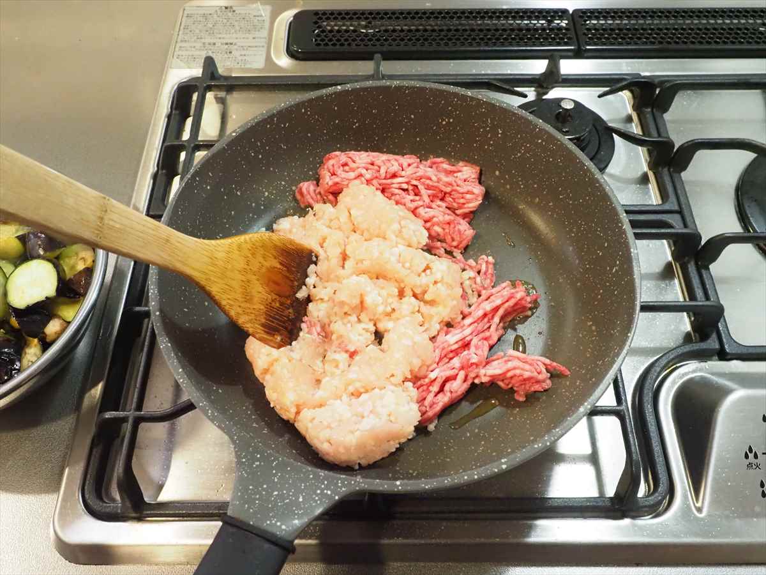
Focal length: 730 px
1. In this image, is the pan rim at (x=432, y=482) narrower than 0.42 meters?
yes
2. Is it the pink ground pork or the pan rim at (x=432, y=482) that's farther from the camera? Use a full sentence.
Comparing the pan rim at (x=432, y=482) and the pink ground pork, the more distant object is the pink ground pork.
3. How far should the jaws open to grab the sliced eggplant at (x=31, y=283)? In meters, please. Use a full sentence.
A grasp on the sliced eggplant at (x=31, y=283) requires a jaw opening of about 0.032 meters.
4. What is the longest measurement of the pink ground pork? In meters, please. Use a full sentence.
At full length, the pink ground pork measures close to 0.177 meters.
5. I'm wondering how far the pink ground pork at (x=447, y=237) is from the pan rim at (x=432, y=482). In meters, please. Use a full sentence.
The distance from the pan rim at (x=432, y=482) to the pink ground pork at (x=447, y=237) is 0.177 meters.
